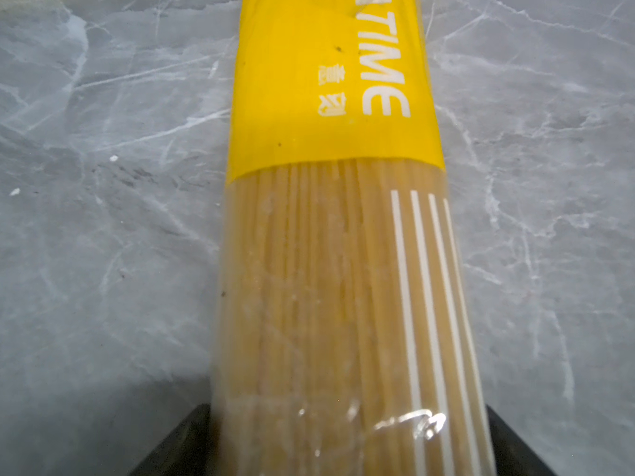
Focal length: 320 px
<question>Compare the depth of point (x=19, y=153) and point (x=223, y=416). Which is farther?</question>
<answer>Point (x=19, y=153)</answer>
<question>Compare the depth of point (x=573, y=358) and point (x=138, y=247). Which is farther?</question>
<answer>Point (x=138, y=247)</answer>
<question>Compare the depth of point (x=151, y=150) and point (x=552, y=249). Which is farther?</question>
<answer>Point (x=151, y=150)</answer>
